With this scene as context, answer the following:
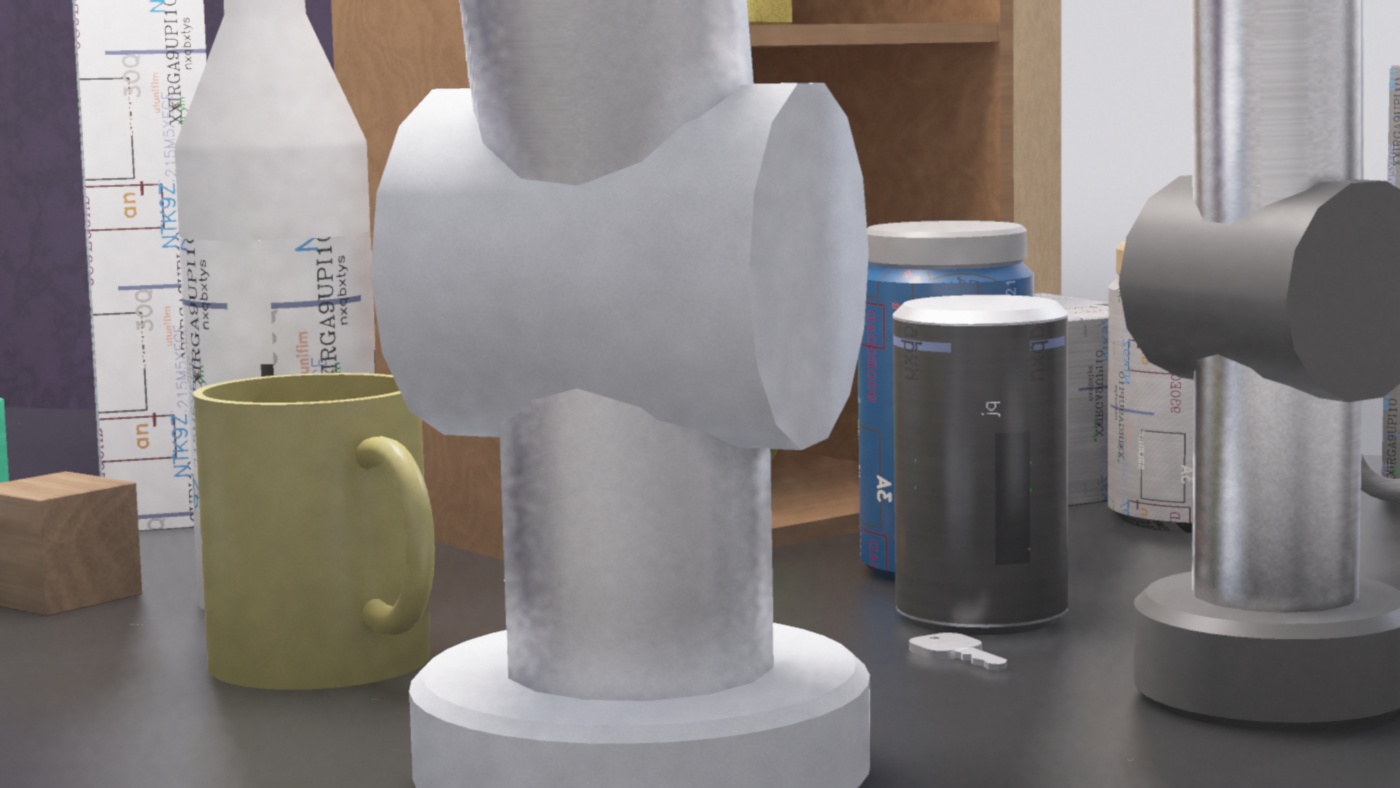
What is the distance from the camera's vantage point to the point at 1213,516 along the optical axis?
2.540 ft

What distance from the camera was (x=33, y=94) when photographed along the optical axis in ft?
15.102

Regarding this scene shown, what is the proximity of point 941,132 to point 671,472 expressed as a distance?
51.6 cm

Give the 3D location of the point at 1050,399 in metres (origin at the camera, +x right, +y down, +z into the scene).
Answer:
(0.130, 0.002, 0.880)

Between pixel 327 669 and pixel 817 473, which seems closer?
pixel 327 669

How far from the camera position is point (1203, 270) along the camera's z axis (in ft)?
2.486

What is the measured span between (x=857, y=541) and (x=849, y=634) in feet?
0.568

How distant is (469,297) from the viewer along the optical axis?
0.662 m

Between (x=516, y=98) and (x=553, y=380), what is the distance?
0.260ft

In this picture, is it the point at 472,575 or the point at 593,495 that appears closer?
the point at 593,495

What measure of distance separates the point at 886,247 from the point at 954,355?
10.0 cm

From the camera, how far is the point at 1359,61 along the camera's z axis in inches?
29.54

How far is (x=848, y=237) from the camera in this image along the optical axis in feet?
2.322

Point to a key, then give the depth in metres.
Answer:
[955,649], 0.853 metres

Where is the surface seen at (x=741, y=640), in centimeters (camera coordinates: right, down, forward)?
(1.2, 7.2, 68.8)

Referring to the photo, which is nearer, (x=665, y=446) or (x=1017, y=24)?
(x=665, y=446)

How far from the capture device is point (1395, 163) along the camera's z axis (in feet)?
3.697

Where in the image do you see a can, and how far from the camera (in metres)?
[981, 463], 0.874 metres

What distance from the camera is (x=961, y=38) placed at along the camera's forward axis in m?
1.095
